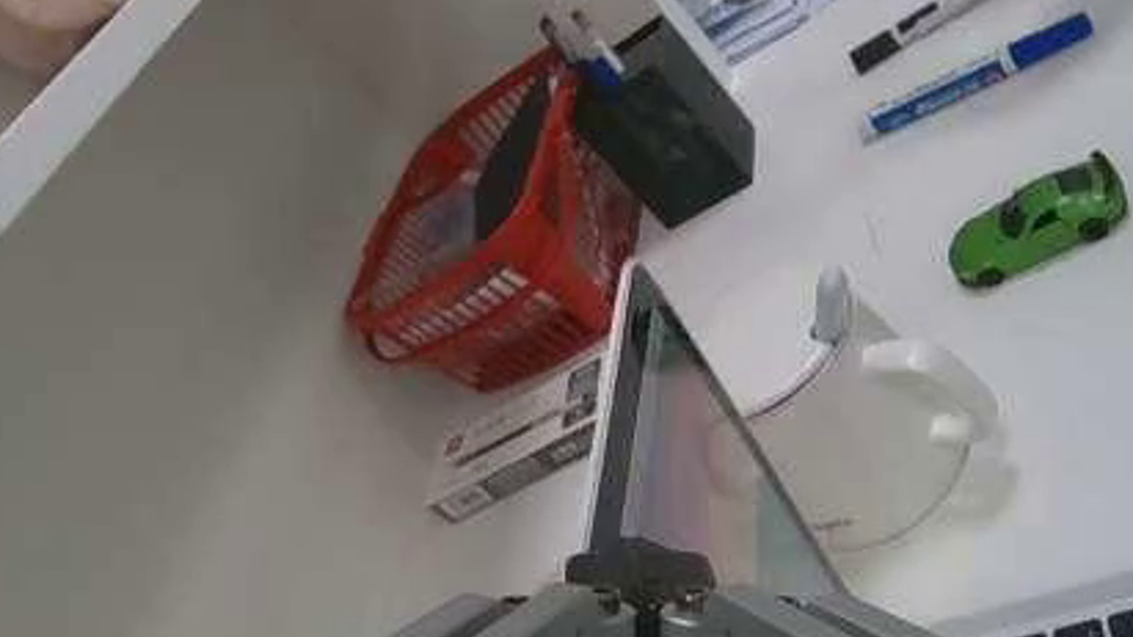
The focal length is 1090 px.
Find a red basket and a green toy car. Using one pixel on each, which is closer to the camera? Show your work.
Red basket: at (505, 312), depth ≈ 68.8 cm
Green toy car: at (1068, 208), depth ≈ 48.1 cm
Depths: 48.1 < 68.8
Closer to the camera: green toy car
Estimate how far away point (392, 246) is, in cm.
81.6
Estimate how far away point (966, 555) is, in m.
0.422
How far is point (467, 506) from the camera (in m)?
0.687
